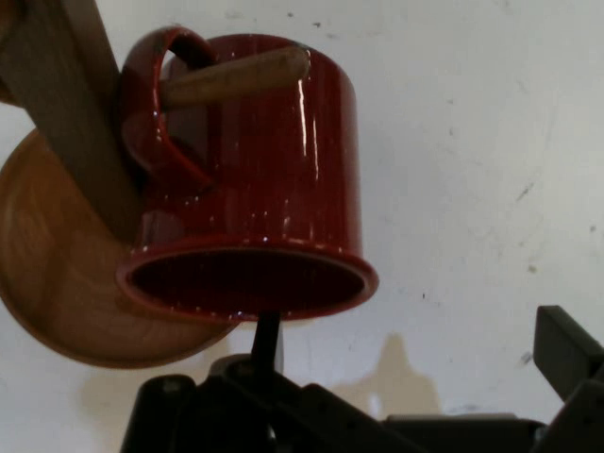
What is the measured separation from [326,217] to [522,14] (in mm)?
284

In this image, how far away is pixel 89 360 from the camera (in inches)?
11.09

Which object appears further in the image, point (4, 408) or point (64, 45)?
point (4, 408)

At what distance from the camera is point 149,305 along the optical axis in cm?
24.4

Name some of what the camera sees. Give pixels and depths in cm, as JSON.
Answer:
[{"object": "red mug", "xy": [255, 170], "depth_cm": 19.2}]

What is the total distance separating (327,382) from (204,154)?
159 mm

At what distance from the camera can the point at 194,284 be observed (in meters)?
0.27

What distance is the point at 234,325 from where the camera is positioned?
0.987ft

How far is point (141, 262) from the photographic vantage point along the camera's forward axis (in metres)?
0.20

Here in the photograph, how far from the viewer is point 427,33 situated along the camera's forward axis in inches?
15.05

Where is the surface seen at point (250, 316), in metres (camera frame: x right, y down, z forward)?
(-0.024, 0.043, 0.268)

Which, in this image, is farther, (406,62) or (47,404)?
(406,62)

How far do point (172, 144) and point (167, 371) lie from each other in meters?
0.16

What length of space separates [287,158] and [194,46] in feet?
0.15

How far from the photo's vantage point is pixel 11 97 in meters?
0.17

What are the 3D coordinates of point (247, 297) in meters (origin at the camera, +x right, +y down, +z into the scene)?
(-0.026, 0.034, 0.272)

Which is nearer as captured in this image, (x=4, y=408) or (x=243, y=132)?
(x=243, y=132)

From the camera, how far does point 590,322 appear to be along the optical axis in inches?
12.95
